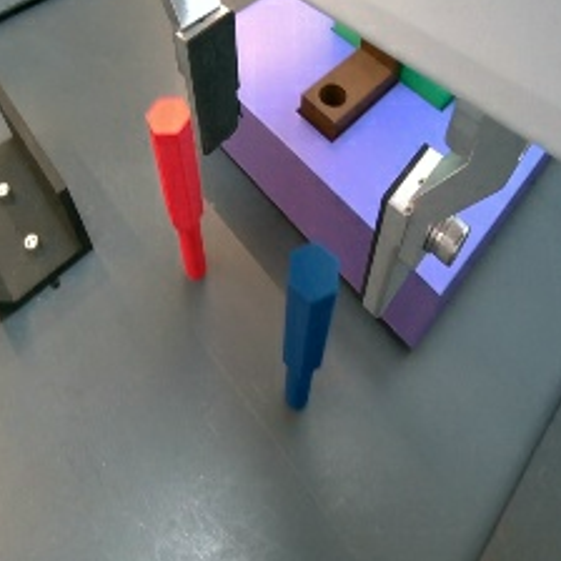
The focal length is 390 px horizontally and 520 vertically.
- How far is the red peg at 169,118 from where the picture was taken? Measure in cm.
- 19.4 cm
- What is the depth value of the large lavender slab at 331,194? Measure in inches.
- 9.5 in
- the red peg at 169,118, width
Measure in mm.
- 19 mm
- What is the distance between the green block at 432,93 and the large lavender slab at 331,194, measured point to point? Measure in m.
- 0.099 m
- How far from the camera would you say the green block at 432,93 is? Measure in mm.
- 270 mm
